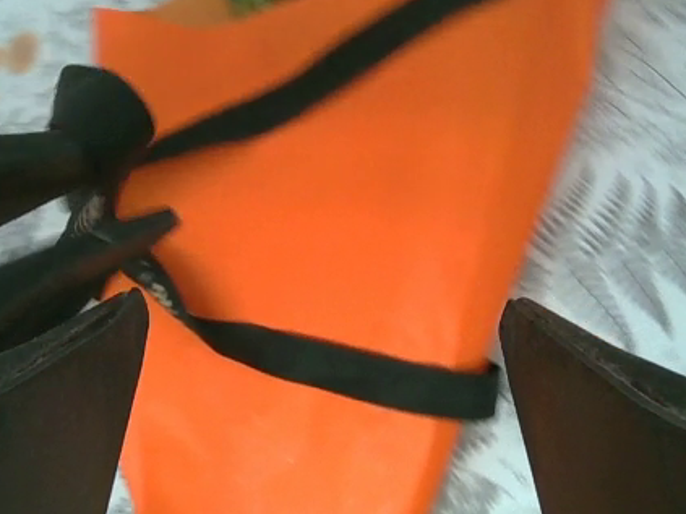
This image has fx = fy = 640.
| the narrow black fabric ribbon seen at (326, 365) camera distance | 13.4 inches |
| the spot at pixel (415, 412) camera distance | 12.7 inches |
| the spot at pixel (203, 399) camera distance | 14.3 inches |
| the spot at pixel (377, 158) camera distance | 13.1 inches |
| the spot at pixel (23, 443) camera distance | 3.6 inches |
